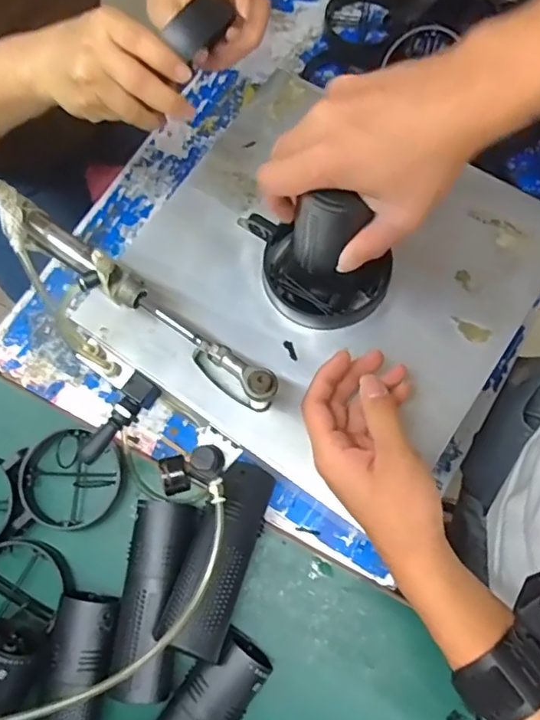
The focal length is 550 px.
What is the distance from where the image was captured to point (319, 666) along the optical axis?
1.621 feet

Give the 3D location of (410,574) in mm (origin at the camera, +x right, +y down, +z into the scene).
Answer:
(83, 128, 325)

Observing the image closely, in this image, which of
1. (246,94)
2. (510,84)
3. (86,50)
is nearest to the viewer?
(510,84)

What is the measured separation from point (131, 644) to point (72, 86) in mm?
448

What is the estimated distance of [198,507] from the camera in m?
0.528

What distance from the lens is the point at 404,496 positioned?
0.325m

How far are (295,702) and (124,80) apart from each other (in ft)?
1.768

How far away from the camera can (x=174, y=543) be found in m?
0.476

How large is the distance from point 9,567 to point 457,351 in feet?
1.536

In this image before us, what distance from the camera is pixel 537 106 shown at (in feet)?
0.904

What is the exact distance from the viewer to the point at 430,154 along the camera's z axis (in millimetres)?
284

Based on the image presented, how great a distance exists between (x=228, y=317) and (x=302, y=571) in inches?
9.98

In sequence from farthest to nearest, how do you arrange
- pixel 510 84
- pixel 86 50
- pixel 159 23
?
1. pixel 159 23
2. pixel 86 50
3. pixel 510 84

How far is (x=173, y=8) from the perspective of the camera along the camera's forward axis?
429mm

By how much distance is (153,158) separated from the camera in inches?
26.57

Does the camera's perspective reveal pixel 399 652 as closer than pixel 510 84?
No

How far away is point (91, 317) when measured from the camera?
0.438 meters

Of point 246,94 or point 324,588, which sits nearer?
point 324,588

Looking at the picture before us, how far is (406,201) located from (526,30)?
0.093 m

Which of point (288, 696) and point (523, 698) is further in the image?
point (288, 696)

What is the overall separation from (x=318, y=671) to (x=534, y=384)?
0.347m

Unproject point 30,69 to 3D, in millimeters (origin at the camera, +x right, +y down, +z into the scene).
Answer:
(-189, -229, 429)

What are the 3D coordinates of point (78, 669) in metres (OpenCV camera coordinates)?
(-0.160, 0.259, 0.447)
